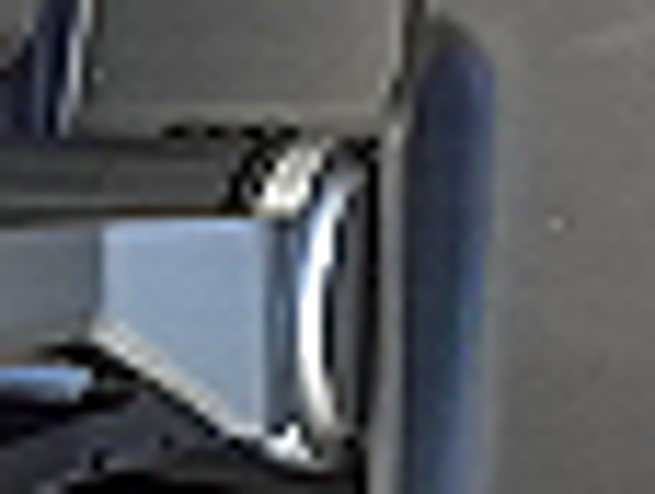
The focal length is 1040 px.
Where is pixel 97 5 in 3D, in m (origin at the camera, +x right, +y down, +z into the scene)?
(-0.114, -0.120, 0.519)

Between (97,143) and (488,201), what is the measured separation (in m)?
0.148

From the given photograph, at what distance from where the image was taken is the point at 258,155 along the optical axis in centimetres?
35.9

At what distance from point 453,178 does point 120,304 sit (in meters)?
0.163

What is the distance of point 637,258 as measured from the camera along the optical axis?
14.79 inches

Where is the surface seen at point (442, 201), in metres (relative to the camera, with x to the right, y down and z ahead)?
(0.044, -0.017, 0.395)

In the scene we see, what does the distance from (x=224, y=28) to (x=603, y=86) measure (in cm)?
18.7

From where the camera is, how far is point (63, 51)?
511mm

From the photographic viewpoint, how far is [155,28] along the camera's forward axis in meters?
0.504

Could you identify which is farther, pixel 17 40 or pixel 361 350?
pixel 17 40

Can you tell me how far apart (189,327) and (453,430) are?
0.130 m

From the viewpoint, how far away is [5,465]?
0.779ft

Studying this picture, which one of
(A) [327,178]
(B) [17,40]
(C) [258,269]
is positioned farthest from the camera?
(B) [17,40]

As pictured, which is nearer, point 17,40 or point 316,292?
point 316,292

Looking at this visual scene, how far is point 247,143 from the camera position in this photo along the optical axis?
36.7 centimetres

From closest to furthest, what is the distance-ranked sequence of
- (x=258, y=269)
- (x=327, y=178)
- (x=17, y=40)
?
1. (x=258, y=269)
2. (x=327, y=178)
3. (x=17, y=40)

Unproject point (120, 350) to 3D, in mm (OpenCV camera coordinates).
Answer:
(-56, 28, 280)

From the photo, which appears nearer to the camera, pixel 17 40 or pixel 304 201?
pixel 304 201

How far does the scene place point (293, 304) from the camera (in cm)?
33.7

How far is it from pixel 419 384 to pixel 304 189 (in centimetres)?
9.1

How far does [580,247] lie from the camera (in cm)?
38.2

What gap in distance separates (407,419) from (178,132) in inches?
7.43

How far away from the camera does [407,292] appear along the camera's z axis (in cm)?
37.4
